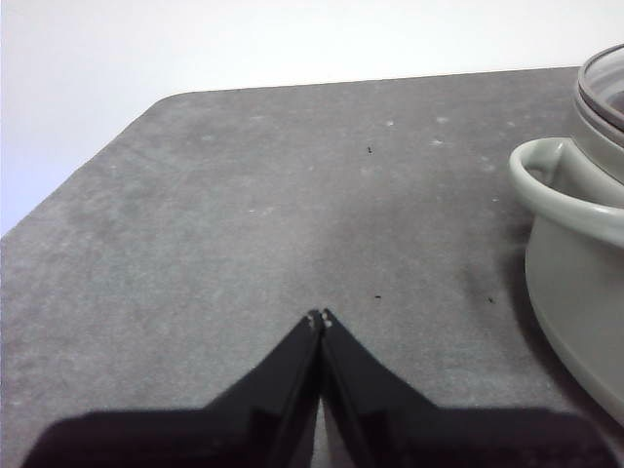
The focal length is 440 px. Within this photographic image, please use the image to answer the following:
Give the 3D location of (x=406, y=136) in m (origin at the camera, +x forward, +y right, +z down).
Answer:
(0.537, 0.105, -0.120)

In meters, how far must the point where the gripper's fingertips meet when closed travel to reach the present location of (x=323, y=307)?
0.18

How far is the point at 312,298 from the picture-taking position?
30.9 cm

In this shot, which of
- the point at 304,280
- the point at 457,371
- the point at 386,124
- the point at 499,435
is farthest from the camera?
the point at 386,124

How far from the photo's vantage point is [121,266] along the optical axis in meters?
0.36

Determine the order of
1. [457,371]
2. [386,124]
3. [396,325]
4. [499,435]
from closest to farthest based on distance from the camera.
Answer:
[499,435], [457,371], [396,325], [386,124]

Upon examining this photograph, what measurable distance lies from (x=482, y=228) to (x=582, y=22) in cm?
53.4

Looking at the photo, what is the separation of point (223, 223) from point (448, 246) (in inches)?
7.69

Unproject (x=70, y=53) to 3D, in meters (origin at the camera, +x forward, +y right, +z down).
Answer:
(0.741, -0.414, -0.303)

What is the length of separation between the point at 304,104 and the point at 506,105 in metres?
0.28

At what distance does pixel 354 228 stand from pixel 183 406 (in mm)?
195

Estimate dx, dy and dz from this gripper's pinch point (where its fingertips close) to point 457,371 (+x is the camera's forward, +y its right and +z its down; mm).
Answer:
(126, 77, 47)

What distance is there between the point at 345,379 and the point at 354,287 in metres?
0.23

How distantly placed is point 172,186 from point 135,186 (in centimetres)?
4.3

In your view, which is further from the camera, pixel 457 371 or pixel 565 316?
pixel 457 371

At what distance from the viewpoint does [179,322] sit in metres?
0.30

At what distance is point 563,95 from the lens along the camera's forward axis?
0.61 metres

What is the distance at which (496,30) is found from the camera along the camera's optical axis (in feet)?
2.29

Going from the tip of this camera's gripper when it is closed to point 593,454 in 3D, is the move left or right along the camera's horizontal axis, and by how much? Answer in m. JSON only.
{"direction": "right", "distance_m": 0.031}

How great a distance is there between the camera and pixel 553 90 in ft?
2.05

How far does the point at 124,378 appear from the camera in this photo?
0.867 feet

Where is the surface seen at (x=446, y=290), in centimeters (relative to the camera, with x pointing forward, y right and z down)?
(30.5, 8.7, 3.8)

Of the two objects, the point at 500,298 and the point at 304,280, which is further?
the point at 304,280

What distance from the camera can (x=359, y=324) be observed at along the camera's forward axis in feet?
0.94

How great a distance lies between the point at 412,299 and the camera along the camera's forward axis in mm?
300

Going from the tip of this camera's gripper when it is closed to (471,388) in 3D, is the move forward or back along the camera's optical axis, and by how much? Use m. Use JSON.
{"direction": "forward", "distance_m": 0.117}

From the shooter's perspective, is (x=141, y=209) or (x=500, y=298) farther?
(x=141, y=209)
